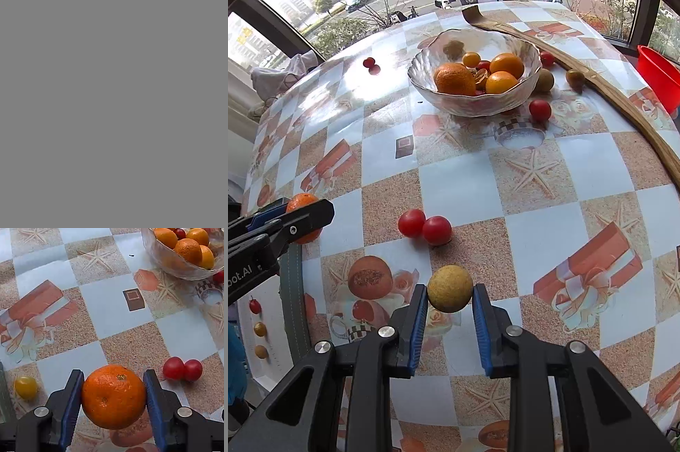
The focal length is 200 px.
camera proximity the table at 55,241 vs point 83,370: Point 83,370.
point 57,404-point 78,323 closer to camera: Point 57,404.
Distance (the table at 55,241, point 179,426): 9.1 inches.
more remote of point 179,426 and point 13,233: Point 13,233.
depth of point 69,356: 7.3 inches.
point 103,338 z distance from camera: 7.7 inches.
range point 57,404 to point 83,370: 3.9 inches.
